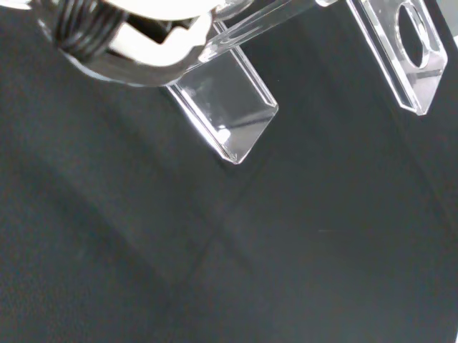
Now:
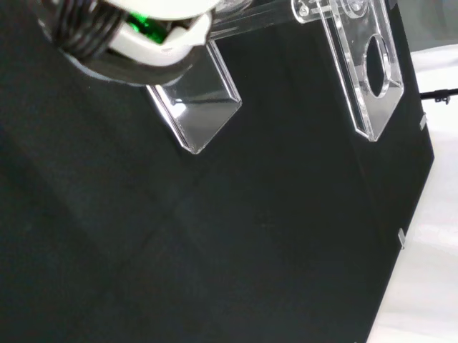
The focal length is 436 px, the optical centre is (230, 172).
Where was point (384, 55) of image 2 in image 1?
[419, 23]
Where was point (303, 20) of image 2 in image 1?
[326, 2]
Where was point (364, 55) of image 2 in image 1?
[396, 25]
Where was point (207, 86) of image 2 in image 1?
[240, 95]
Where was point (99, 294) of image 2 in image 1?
[159, 316]
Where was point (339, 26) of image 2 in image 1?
[364, 0]
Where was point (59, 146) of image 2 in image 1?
[101, 171]
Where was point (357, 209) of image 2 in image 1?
[422, 204]
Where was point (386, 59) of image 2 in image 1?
[421, 28]
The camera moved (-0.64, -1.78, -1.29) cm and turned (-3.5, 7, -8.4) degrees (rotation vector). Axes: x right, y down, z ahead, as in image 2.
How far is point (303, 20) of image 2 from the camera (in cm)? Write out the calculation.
Same point in image 1: (326, 2)
Lens distortion: small
Corrected for the turn = (326, 2) rotated by (3.5, -7, 8.4) degrees = (299, -13)
Parallax in y = -13 - 20 = -33 px
Pixels from centre = -13 - 172 = -185 px
Depth = (focal length × move down - pixels from centre × move ahead) / parallax = (436 × (-1.78) - (-185) × (-1.29)) / (-33) = (-776.08 - 238.65) / (-33) = -1014.73 / (-33) = 30.7 cm
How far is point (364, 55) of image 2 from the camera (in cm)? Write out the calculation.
Same point in image 1: (396, 25)
Lens distortion: small
Corrected for the turn = (396, 25) rotated by (3.5, -7, 8.4) degrees = (361, 23)
Parallax in y = 23 - 55 = -32 px
Pixels from centre = 23 - 172 = -149 px
Depth = (focal length × move down - pixels from centre × move ahead) / parallax = (436 × (-1.78) - (-149) × (-1.29)) / (-32) = (-776.08 - 192.21) / (-32) = -968.29 / (-32) = 30.3 cm
